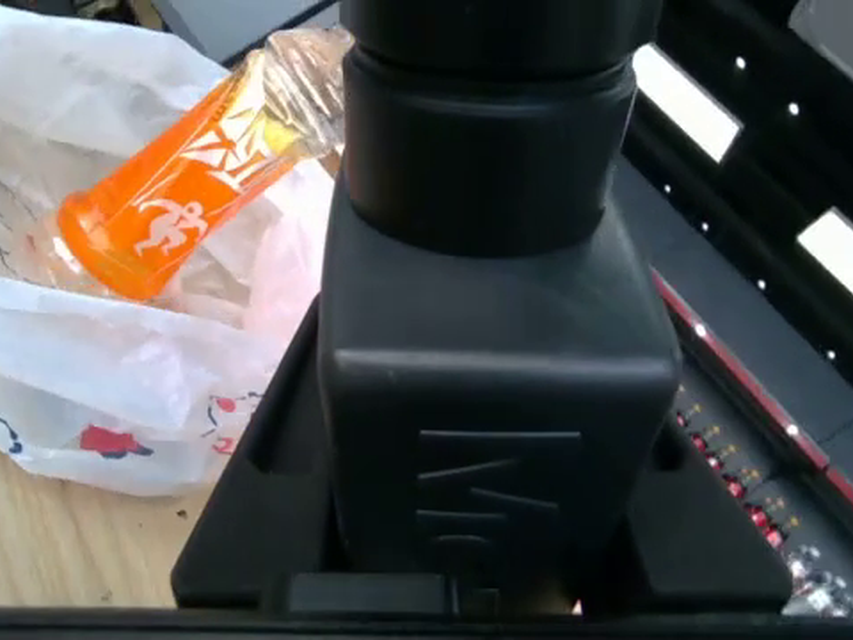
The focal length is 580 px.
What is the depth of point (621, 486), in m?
0.070
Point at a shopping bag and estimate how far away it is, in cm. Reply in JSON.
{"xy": [16, 392], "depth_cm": 19.0}
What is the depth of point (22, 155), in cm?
33.2
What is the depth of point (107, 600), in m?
0.194
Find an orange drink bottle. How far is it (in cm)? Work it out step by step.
Position in the image: (176, 187)
Endpoints: (183, 116), (250, 201)
Apparent size = √((250 - 183)² + (201 - 116)²) = 108 px
Actual size ≈ 5.3 cm
Depth = focal length × actual size / apparent size = 580 × 5.3 / 108 = 28.5 cm
